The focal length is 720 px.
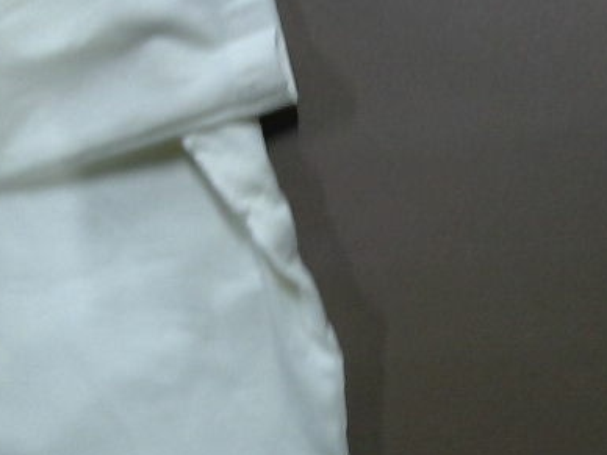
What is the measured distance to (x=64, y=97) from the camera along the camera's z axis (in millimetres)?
276

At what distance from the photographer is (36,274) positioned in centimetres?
28.4

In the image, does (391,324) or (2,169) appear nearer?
(391,324)

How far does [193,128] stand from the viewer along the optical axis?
270 mm

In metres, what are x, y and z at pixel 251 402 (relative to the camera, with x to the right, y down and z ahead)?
(-0.019, 0.063, 0.265)

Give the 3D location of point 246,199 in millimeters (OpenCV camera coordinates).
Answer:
(-21, -10, 265)

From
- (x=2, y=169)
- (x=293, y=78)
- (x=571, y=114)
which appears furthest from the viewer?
(x=2, y=169)

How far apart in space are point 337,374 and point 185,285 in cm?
6.5

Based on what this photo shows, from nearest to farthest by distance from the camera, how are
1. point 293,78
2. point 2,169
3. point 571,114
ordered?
point 571,114
point 293,78
point 2,169

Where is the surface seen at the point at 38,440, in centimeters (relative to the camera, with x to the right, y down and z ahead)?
(-9.9, 8.0, 28.2)

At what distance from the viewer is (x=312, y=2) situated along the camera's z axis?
26.5cm

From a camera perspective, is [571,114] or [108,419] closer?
[571,114]

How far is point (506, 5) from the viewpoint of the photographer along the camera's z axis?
251 millimetres

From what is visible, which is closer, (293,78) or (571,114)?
(571,114)

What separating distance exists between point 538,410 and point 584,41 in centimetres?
12.9

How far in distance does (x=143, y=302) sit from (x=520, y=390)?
140mm

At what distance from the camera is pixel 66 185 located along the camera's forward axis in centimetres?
28.2

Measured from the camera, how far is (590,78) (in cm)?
24.5

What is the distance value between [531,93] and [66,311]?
0.621ft

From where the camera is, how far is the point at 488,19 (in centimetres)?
25.2

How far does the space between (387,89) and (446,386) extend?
10.8cm

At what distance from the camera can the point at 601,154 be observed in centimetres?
24.4

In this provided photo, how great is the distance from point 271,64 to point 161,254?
81 millimetres
